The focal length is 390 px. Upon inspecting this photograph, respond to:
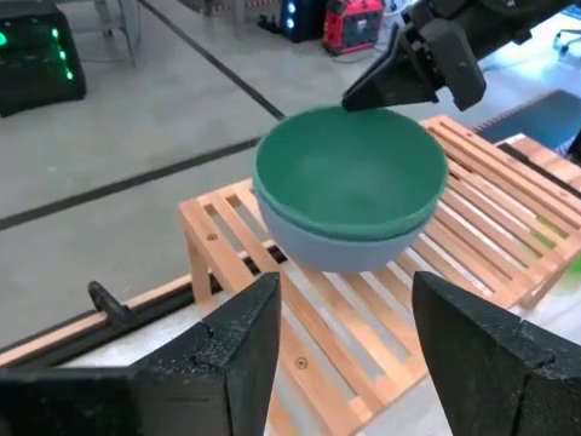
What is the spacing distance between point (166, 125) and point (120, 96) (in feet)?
1.33

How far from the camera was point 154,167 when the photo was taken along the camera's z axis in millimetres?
1823

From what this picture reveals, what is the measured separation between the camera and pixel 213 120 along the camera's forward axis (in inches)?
83.83

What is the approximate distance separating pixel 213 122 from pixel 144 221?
2.478 ft

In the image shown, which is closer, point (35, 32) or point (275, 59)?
point (35, 32)

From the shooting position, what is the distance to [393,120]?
330 mm

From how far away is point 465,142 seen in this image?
512 mm

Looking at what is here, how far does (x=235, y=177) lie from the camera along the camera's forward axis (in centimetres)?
180.9

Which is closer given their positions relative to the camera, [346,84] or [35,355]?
[35,355]

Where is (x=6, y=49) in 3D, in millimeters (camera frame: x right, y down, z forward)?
(-1300, -775, 1867)

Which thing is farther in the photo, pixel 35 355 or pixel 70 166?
pixel 70 166

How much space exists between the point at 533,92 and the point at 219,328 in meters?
3.28

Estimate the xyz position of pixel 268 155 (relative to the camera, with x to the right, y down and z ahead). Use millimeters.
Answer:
(-18, -51, 326)

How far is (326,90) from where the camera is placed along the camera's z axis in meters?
2.45

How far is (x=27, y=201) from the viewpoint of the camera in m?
1.61

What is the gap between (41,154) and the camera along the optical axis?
5.997ft

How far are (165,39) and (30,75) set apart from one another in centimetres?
108.7
